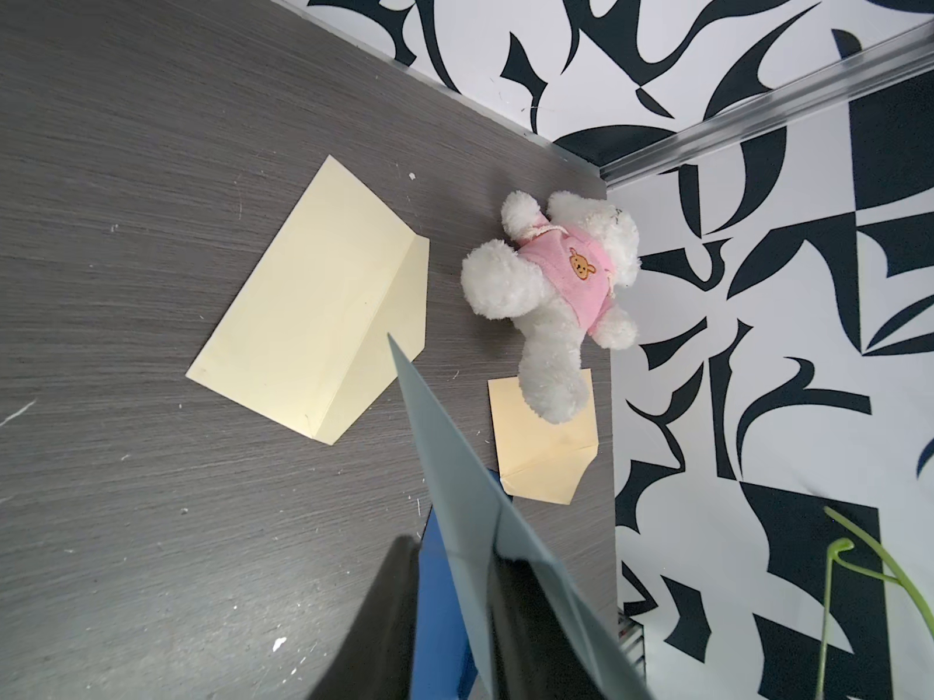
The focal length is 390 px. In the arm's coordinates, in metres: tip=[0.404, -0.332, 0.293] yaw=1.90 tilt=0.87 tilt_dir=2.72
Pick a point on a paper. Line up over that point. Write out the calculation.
Paper: pixel (497, 531)
Spot straight below the gripper: (229, 443)
Offset right in the picture ≈ 0.000 m
Offset up in the picture ≈ 0.010 m (measured parallel to the ground, though from here the point appears below the landing spot)
Picture right, in the arm's axes = (cos(yaw), sin(yaw)) = (cos(1.90), sin(1.90)) = (-0.323, 0.946)
Picture up, in the arm's axes = (-sin(yaw), cos(yaw)) = (-0.946, -0.323)
Move = offset right × picture right + offset up × picture up = 0.000 × (-0.323, 0.946) + 0.010 × (-0.946, -0.323) = (-0.009, -0.003) m
Target = tip + move = (0.404, -0.332) + (-0.009, -0.003) = (0.395, -0.335) m
Distance to move = √((-0.009)² + (-0.003)²) = 0.009 m
Already lined up (within 0.02 m)? 0.009 < 0.02, so yes
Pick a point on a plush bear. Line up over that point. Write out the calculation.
Plush bear: pixel (548, 285)
Spot straight below the gripper: (229, 443)
Offset right in the picture ≈ 0.295 m
Offset up in the picture ≈ 0.145 m
Picture right, in the arm's axes = (cos(yaw), sin(yaw)) = (cos(1.90), sin(1.90)) = (-0.323, 0.946)
Picture up, in the arm's axes = (-sin(yaw), cos(yaw)) = (-0.946, -0.323)
Move = offset right × picture right + offset up × picture up = 0.295 × (-0.323, 0.946) + 0.145 × (-0.946, -0.323) = (-0.232, 0.232) m
Target = tip + move = (0.404, -0.332) + (-0.232, 0.232) = (0.172, -0.100) m
Distance to move = √((-0.232)² + 0.232²) = 0.328 m
Already lined up (within 0.02 m)? 0.328 ≥ 0.02, so no
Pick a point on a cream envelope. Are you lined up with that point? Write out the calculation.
Cream envelope: pixel (295, 356)
Spot straight below the gripper: (229, 443)
Offset right in the picture ≈ 0.046 m
Offset up in the picture ≈ 0.066 m
Picture right, in the arm's axes = (cos(yaw), sin(yaw)) = (cos(1.90), sin(1.90)) = (-0.323, 0.946)
Picture up, in the arm's axes = (-sin(yaw), cos(yaw)) = (-0.946, -0.323)
Move = offset right × picture right + offset up × picture up = 0.046 × (-0.323, 0.946) + 0.066 × (-0.946, -0.323) = (-0.077, 0.022) m
Target = tip + move = (0.404, -0.332) + (-0.077, 0.022) = (0.327, -0.310) m
Distance to move = √((-0.077)² + 0.022²) = 0.080 m
Lined up (within 0.02 m)? 0.080 ≥ 0.02, so no
